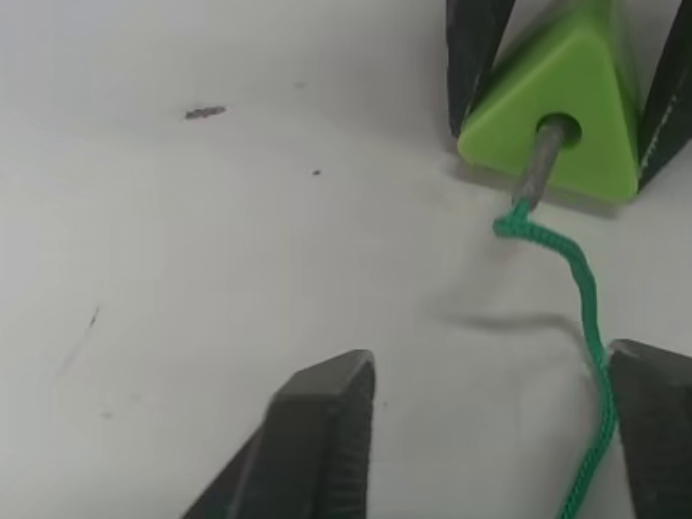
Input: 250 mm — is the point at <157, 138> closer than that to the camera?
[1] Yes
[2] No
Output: 1
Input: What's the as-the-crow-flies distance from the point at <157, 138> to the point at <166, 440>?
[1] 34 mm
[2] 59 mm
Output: 2
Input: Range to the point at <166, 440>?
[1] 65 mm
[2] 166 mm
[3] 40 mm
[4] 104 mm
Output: 4
